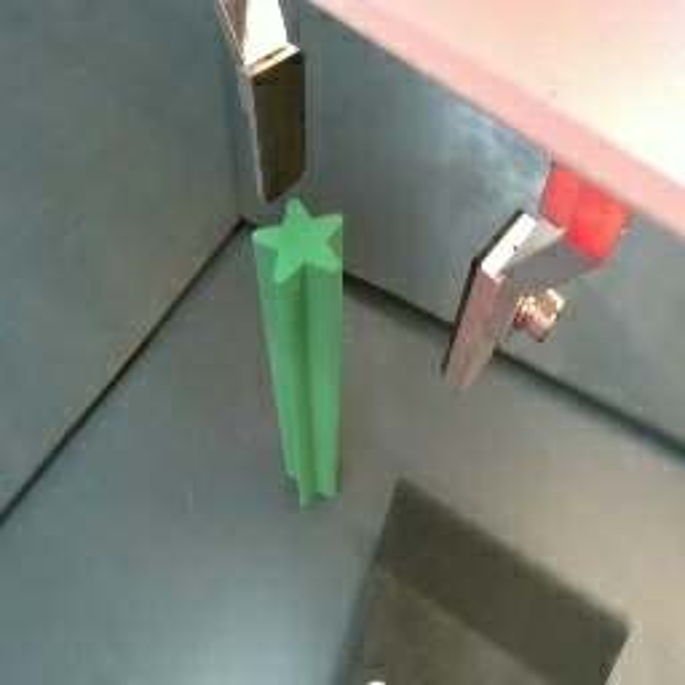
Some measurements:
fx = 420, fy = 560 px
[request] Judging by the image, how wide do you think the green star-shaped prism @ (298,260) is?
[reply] 1.2 in.
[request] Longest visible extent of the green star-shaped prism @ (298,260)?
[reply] 5.0 in.
